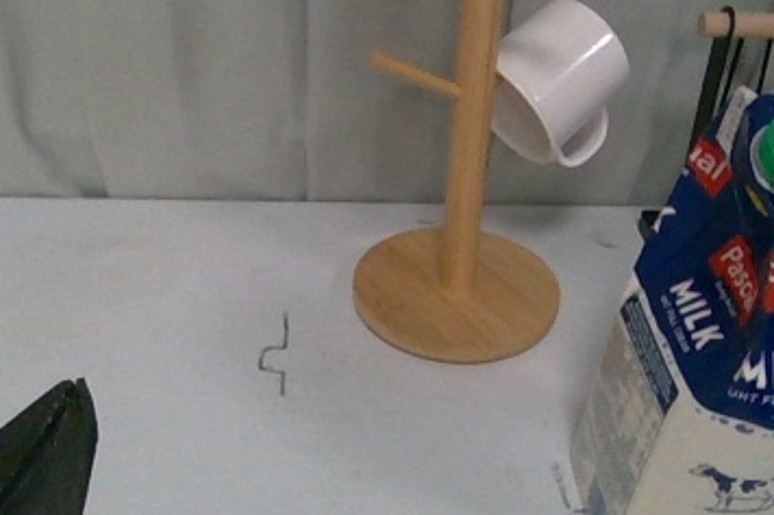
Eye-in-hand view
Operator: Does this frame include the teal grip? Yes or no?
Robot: No.
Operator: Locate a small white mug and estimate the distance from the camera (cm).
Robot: (x=559, y=72), 45.4 cm
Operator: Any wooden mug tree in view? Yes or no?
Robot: Yes.
